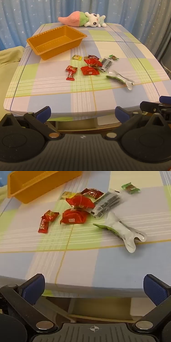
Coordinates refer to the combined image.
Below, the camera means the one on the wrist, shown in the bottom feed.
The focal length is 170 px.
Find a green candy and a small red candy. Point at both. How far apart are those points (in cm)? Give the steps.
Green candy: at (130, 188), depth ≈ 39.8 cm
Small red candy: at (47, 221), depth ≈ 40.5 cm
Offset across the image ≈ 21.9 cm
Depth offset = 40.5 − 39.8 = 0.7 cm
Straight-line distance = √(offset across the image² + depth offset²) = √(21.9² + 0.7²) = 21.9 cm
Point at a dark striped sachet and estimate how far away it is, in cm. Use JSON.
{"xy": [107, 203], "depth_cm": 37.6}
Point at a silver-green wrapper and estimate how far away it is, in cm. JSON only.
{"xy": [123, 232], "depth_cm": 30.8}
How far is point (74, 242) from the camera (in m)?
0.355
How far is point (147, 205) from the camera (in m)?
0.369
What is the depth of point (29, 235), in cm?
41.5
